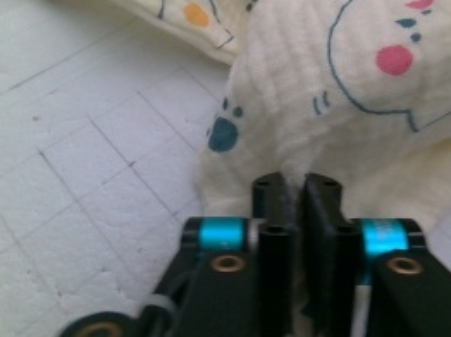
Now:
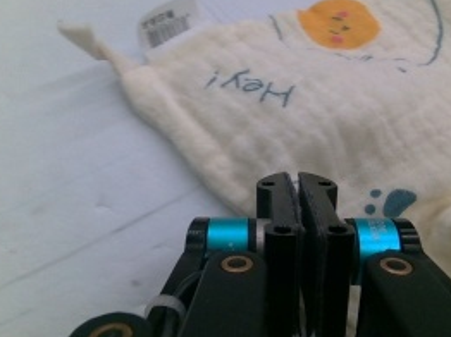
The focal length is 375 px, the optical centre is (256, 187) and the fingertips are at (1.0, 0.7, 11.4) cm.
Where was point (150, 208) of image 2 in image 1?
[41, 68]
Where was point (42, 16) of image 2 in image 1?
out of view
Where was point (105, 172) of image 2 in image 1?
out of view
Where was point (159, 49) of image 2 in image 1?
out of view
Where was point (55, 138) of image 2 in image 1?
out of view
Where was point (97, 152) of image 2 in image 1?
out of view
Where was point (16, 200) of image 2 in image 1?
out of view
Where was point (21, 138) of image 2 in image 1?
out of view
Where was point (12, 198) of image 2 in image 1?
out of view
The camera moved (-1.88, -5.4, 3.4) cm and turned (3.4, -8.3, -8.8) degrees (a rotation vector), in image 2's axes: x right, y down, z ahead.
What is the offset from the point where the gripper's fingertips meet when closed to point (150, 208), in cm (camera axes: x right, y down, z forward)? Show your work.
Match in image 1: (41, 68)
Lens distortion: small
With the camera's turn undone = (41, 68) rotated by (-3.4, 8.3, 8.8) degrees = (128, 74)
Shift in y = 74 - 208 = -134 px
Pixels from centre = 74 - 187 = -113 px
Depth = (focal length · move down - pixels from centre · move ahead) / shift = (375 · (-5.4) - (-113) · 3.4) / (-134) = (-2025 - (-384.2)) / (-134) = -1640.8 / (-134) = 12.2 cm
Right of the camera = (x - centre x) · depth / focal length = (150 - 256) · 12.2 / 375 = -3.4 cm
Down from the camera = (y - centre y) · depth / focal length = (208 - 187) · 12.2 / 375 = 0.7 cm
Offset = (right, down, depth) - fingertips = (-3.4, 0.7, 12.2) - (1.0, 0.7, 11.4) = (-4.4, 0.0, 0.8) cm
If I closed now, would that point be between the fingertips? maybe
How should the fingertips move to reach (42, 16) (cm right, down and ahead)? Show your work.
Match in image 1: out of view, so can't triangulate
Depth by eye ≈ 17.3 cm
Right of the camera ≈ -10.0 cm
Down from the camera ≈ -8.0 cm
Offset = (right, down, depth) - fingertips = (-10.0, -8.0, 17.3) - (1.0, 0.7, 11.4) = (-11.0, -8.7, 5.9) cm
If I closed now, would that point be between the fingertips? no
